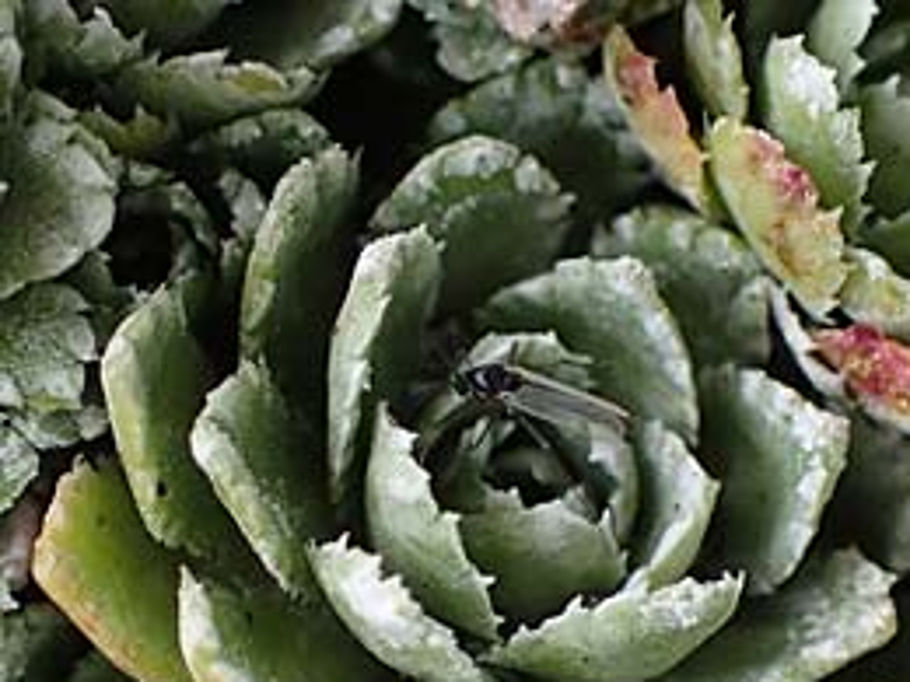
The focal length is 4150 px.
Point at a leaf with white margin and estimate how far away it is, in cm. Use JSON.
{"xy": [162, 424], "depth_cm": 12.4}
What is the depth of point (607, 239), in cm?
13.3
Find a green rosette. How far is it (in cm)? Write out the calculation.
Pixel: (491, 512)
Opposite edges: (113, 407), (890, 603)
Size in the image = √((890 - 113)² + (603 - 407)²) = 801 px
Actual size ≈ 2.4 cm
Distance = focal length × actual size / size in the image = 4150 × 2.4 / 801 = 12.4 cm
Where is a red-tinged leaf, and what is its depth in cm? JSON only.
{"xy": [778, 215], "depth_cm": 12.8}
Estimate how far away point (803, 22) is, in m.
0.132
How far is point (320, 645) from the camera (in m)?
0.126
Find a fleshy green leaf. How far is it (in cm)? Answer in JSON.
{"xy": [113, 578], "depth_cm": 12.4}
